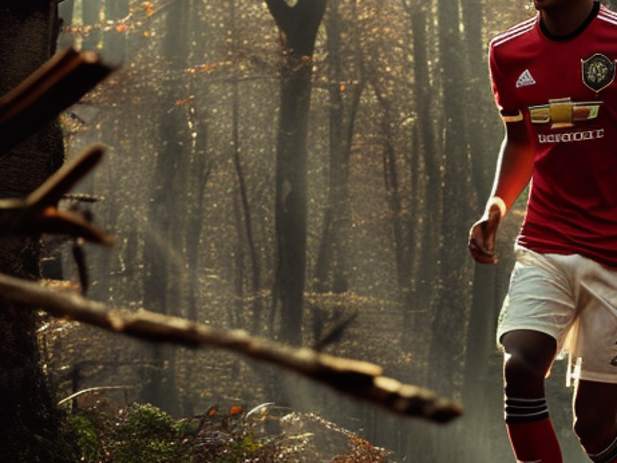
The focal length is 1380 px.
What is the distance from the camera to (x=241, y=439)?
31.7ft

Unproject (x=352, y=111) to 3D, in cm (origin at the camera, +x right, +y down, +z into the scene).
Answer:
(119, -316, 3691)

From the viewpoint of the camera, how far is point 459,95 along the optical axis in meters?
29.9

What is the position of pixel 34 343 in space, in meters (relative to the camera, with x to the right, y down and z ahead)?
(-1.09, 0.46, 5.85)

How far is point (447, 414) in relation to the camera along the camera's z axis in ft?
6.03

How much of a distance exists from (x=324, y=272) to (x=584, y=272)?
106 ft

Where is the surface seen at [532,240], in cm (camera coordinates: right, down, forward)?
(98, 4, 602)

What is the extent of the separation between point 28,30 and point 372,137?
40315 mm

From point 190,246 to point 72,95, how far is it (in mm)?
36168

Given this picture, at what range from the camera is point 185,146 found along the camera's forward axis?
119 feet

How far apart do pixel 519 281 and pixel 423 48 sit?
94.7 ft

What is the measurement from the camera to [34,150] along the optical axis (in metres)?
5.92

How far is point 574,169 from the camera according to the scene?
19.7 feet

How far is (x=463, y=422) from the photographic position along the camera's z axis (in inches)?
954

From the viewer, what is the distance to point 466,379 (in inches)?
970

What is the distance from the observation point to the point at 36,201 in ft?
7.18

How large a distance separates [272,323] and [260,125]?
12035 mm

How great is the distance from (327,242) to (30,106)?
3584 cm
